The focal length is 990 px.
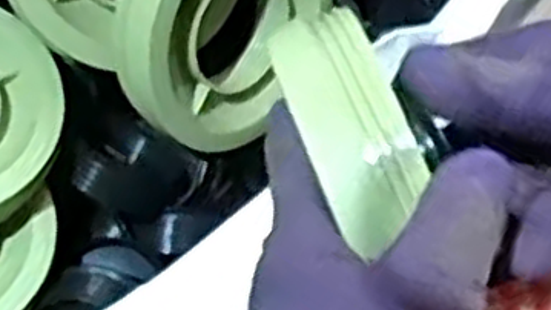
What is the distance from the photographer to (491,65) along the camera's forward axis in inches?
13.82

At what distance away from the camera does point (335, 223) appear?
1.025 feet

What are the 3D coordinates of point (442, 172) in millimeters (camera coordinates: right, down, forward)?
(52, 6, 309)

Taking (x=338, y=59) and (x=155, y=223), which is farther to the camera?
(x=155, y=223)

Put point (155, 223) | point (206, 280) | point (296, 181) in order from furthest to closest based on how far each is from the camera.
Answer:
1. point (155, 223)
2. point (206, 280)
3. point (296, 181)

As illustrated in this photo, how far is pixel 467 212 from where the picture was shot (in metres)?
0.30

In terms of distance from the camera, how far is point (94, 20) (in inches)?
20.30

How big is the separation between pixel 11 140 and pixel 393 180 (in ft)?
0.87

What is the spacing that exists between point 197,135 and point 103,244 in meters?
0.08

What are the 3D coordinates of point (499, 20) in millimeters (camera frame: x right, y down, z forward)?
(125, -75, 564)

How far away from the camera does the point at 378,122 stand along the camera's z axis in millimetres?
322

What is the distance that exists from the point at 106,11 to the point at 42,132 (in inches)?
2.86

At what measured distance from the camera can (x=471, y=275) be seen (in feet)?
0.94

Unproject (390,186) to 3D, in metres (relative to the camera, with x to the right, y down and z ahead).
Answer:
(0.036, 0.010, 0.315)

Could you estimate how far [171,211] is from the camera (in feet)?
1.86

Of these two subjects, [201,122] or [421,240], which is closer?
[421,240]

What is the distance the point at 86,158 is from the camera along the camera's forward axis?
21.19 inches

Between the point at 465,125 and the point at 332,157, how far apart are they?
0.06 m

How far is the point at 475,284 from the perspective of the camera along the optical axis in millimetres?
285

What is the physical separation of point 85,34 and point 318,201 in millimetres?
237

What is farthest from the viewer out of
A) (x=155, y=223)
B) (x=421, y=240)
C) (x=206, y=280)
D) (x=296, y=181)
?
(x=155, y=223)

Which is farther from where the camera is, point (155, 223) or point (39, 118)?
point (155, 223)
